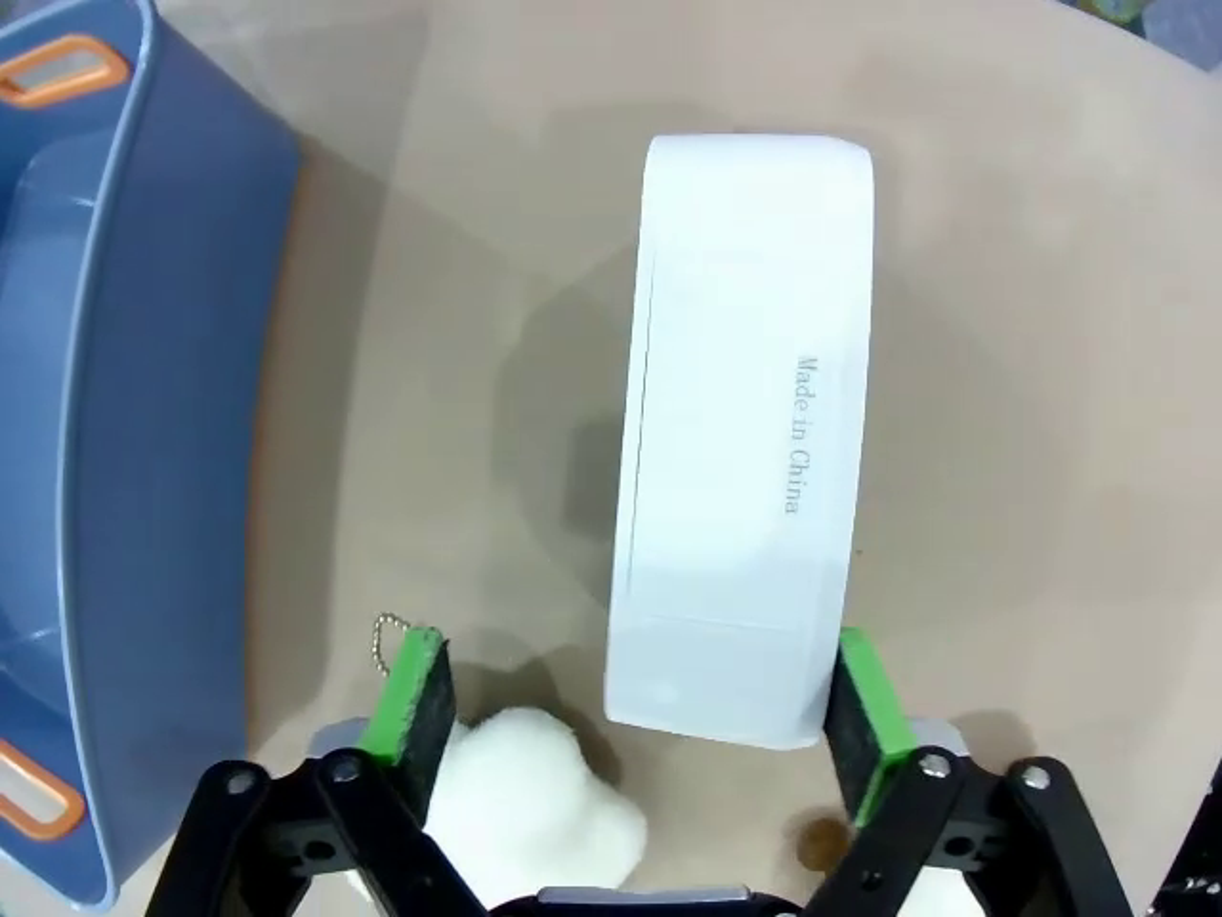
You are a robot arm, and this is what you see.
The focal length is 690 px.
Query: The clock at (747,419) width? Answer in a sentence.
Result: The clock at (747,419) is approximately 1.8 in in width.
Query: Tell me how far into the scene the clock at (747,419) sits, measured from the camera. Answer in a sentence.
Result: From the lens, the clock at (747,419) is about 5.1 in away.
